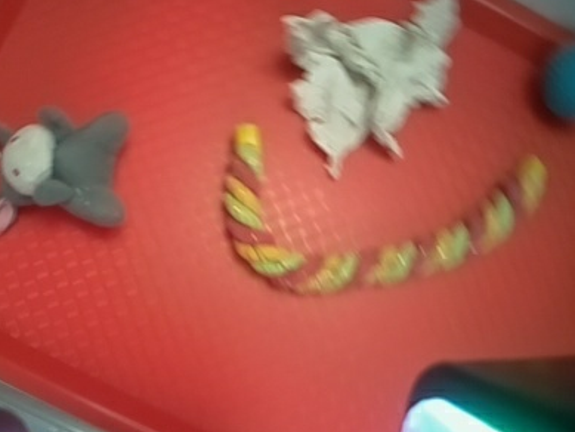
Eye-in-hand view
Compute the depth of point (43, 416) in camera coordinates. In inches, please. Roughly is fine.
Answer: 9 in.
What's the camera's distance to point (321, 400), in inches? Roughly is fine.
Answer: 10 in.
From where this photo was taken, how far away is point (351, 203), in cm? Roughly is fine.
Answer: 26 cm.
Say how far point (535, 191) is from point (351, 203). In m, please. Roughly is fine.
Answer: 0.10 m.
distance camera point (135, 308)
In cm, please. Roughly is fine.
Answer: 23 cm.
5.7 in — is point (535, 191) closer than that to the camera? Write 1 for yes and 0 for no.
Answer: 0
